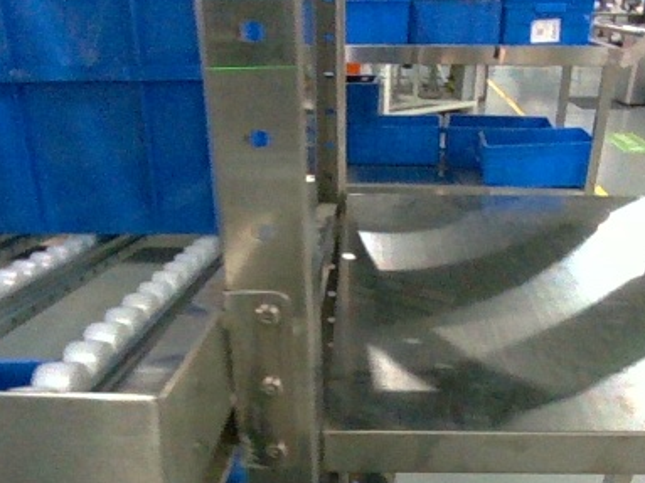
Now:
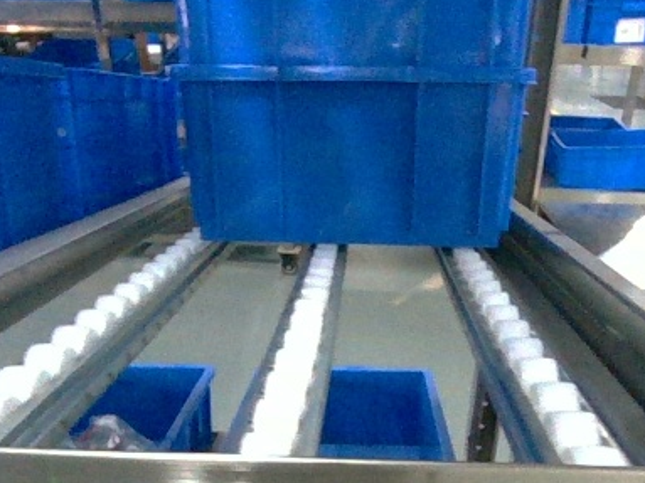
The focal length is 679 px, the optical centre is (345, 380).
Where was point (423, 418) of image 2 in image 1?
hidden
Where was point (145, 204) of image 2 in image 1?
out of view
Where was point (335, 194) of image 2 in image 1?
[84, 186]
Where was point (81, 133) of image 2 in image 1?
out of view
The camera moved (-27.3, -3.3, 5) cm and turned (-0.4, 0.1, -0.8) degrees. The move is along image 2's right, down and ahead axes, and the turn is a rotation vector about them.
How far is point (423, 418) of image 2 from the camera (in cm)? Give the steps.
Match in image 1: hidden, so can't triangulate
Depth ≈ 129.1 cm
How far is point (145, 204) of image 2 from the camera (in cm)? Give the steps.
Match in image 1: out of view, so can't triangulate
Depth ≈ 80.8 cm
